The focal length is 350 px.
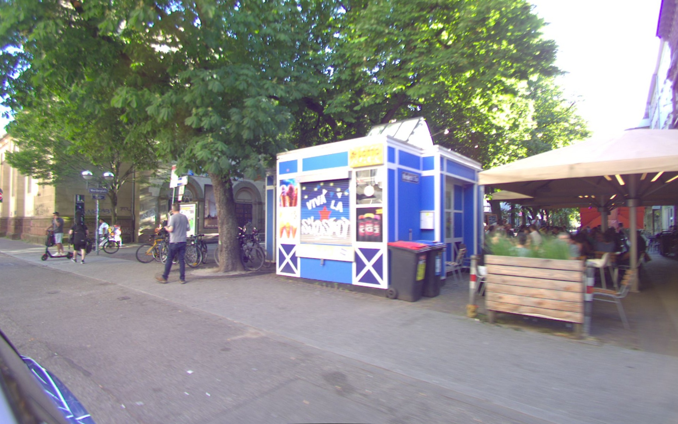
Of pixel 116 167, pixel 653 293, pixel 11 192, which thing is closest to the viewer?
pixel 653 293

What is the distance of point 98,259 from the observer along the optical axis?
14721 millimetres

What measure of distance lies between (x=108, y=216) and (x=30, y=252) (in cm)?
509

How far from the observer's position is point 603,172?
5857 millimetres

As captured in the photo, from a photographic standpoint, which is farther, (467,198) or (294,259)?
(467,198)

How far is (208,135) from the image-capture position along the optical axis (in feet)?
29.6

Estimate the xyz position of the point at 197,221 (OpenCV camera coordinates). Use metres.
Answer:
(-4.40, 0.34, 11.43)

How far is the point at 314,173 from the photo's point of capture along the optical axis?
8.05 m

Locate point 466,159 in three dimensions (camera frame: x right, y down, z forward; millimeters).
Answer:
(3481, -1307, 9254)

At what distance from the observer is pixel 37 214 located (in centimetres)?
2289

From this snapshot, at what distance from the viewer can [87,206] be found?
21.8 m

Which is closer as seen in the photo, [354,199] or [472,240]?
[354,199]

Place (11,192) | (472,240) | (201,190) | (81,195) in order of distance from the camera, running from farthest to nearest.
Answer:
(11,192) > (201,190) > (81,195) > (472,240)

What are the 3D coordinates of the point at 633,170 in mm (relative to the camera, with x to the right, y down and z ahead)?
(4780, -629, 5612)

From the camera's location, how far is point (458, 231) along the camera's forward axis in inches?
387

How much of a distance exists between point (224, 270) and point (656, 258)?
1116 cm

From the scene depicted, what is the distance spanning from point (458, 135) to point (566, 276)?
475 inches

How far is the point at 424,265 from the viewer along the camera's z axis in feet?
21.6

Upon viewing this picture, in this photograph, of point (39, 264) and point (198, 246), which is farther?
point (39, 264)

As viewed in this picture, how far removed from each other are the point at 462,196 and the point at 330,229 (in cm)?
458

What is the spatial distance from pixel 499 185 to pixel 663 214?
1403 inches

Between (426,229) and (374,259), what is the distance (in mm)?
1745

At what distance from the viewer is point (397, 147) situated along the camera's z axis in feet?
23.6
